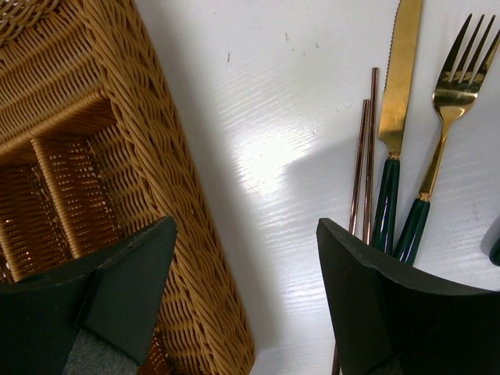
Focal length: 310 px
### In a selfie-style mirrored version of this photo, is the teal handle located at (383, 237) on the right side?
no

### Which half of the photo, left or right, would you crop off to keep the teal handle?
left

